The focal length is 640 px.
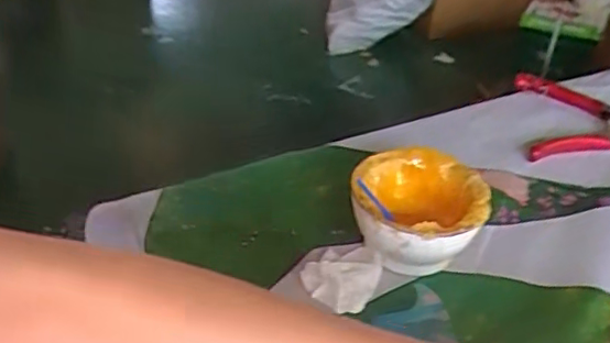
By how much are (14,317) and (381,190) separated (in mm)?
314

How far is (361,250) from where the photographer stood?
49.8 cm

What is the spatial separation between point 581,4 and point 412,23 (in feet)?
2.12

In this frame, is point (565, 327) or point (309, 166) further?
point (309, 166)

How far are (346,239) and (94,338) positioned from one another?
0.27 m

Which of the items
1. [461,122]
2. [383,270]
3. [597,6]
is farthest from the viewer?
[597,6]

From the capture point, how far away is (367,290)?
459 mm

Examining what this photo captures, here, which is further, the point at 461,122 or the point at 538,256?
the point at 461,122

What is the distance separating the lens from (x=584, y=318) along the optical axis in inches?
17.63

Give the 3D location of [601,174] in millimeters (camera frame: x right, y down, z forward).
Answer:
(281, 3, 609)

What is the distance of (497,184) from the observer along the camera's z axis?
571 mm

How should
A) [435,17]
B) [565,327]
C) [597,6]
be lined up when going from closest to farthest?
[565,327], [597,6], [435,17]

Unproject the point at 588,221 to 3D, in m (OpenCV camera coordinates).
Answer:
(0.241, 0.043, 0.548)

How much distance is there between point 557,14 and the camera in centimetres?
215.6

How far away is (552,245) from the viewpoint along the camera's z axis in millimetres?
524

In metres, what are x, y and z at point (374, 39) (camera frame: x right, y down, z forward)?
(0.288, -0.546, 2.647)

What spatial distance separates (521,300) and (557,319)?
2.6 centimetres

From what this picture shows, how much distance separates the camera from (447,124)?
26.12 inches

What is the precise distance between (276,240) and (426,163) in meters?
0.13

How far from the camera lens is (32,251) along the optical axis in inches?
10.59

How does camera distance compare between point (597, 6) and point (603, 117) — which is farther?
point (597, 6)

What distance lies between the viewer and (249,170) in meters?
0.56

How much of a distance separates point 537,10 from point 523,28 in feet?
0.56
